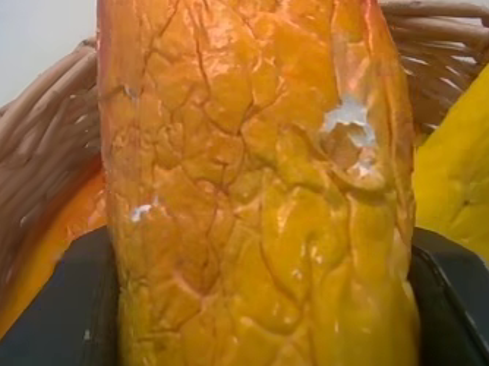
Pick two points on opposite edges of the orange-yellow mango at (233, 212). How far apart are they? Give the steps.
Real size ~ 3.9 cm
Edge pixels: (108, 217), (413, 206)
Apparent size = sqrt((413 - 108)**2 + (217 - 206)**2) = 305 px
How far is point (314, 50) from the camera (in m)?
0.073
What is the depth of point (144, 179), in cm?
7.2
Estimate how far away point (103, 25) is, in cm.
8.7
